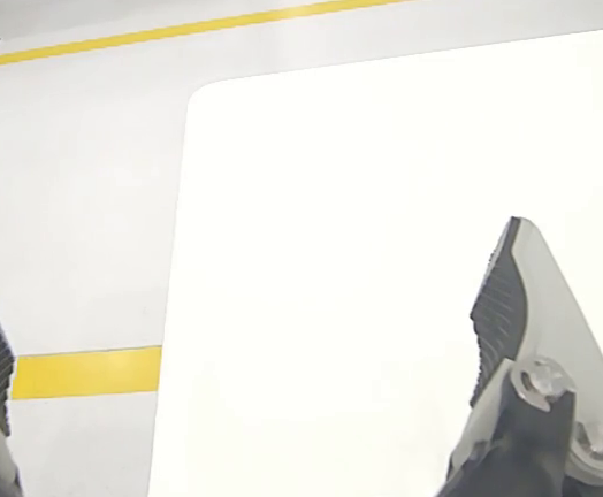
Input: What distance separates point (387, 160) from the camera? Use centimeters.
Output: ~41.5 cm
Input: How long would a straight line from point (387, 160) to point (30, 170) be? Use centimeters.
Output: ~149.9 cm
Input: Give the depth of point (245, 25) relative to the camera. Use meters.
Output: ~2.036 m
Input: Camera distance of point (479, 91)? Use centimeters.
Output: ~45.6 cm
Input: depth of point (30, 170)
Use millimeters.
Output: ~1603 mm
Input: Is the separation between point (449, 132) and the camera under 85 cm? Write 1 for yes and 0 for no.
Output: 1
